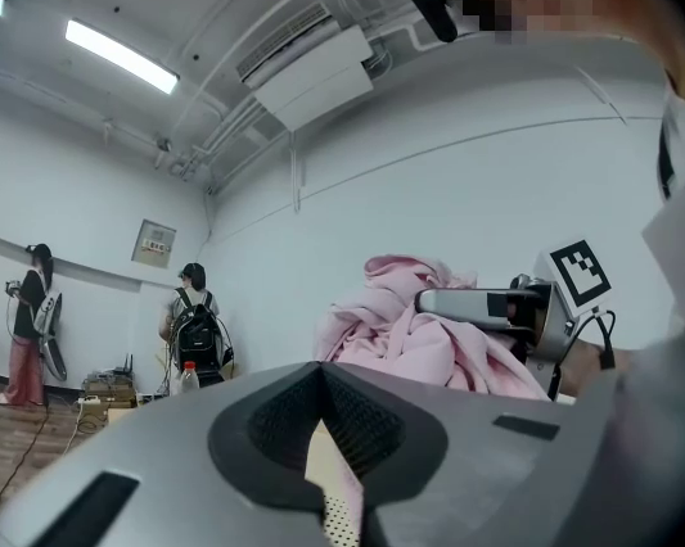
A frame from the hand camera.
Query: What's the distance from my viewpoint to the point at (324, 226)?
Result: 139 centimeters
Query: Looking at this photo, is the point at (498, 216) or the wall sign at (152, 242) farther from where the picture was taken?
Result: The wall sign at (152, 242)
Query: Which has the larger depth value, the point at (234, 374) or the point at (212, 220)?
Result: The point at (212, 220)
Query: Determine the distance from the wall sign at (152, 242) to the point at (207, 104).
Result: 177 centimeters
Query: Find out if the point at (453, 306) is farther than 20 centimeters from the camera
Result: No
